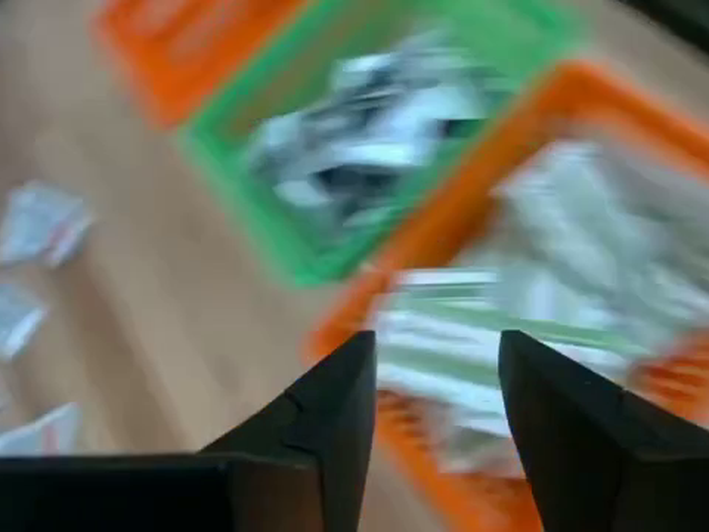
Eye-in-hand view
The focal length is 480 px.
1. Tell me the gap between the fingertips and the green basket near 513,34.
6.6 inches
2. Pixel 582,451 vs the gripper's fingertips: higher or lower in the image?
lower
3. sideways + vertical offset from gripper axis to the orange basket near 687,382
right: 3.4 inches / down: 1.5 inches
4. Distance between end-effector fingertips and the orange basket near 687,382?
4.1 inches
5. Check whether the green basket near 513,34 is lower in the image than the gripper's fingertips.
no
